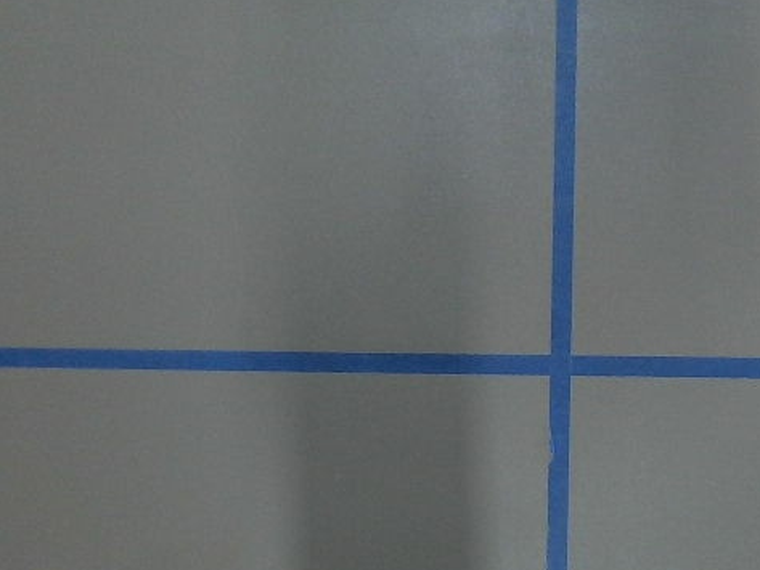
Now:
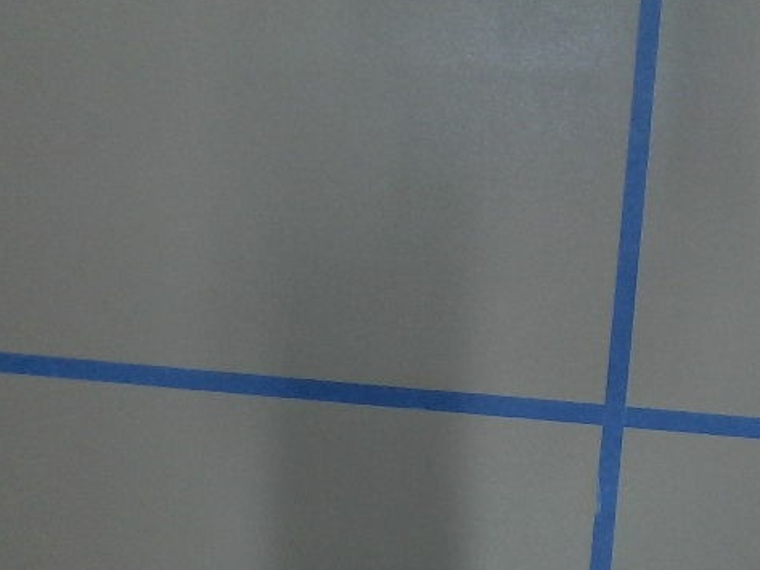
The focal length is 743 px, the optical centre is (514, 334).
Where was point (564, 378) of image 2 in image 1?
[510, 332]
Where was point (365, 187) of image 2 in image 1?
[306, 161]
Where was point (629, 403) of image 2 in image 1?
[574, 352]
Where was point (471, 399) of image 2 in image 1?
[421, 358]
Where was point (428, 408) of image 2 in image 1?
[380, 370]
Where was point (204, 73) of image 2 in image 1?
[148, 65]
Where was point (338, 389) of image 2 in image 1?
[293, 358]
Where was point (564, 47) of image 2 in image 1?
[487, 11]
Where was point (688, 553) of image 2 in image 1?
[643, 495]
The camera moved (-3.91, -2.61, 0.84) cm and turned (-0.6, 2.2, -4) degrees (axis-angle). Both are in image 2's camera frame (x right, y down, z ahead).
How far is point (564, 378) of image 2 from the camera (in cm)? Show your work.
Same point in image 1: (510, 332)
Lens distortion: small
Without the rotation = (510, 332) rotated by (0.6, -2.2, 4) degrees = (482, 323)
Disparity in x = 482 - 564 = -82 px
Pixels from centre = 482 - 514 = -32 px
Depth = (focal length * move right - pixels from centre * move ahead) / disparity = (743 * (-3.91) - (-32) * 0.84) / (-82) = (-2905.13 - (-26.88)) / (-82) = -2878.25 / (-82) = 35.1 cm
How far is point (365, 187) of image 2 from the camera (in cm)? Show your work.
Same point in image 1: (306, 161)
Lens distortion: small
Without the rotation = (306, 161) rotated by (0.6, -2.2, 4) degrees = (287, 135)
Disparity in x = 287 - 365 = -78 px
Pixels from centre = 287 - 514 = -227 px
Depth = (focal length * move right - pixels from centre * move ahead) / disparity = (743 * (-3.91) - (-227) * 0.84) / (-78) = (-2905.13 - (-190.68)) / (-78) = -2714.45 / (-78) = 34.8 cm
